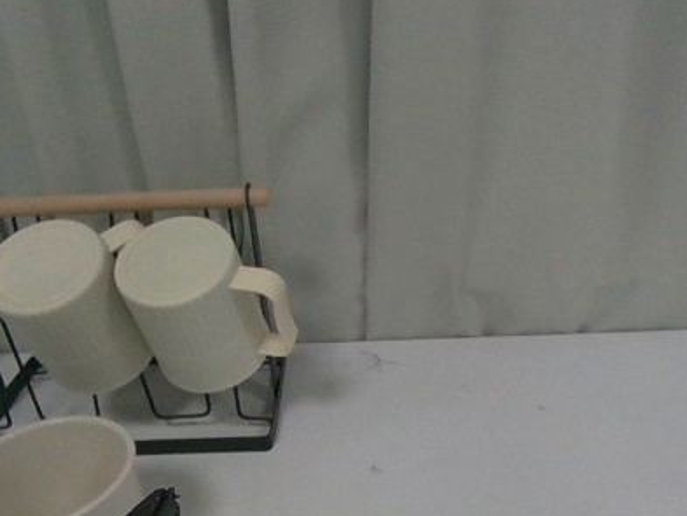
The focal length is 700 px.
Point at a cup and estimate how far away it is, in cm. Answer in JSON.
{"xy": [186, 284], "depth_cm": 41.6}
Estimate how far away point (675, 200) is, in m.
0.552
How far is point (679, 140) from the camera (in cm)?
51.9
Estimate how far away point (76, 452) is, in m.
0.414
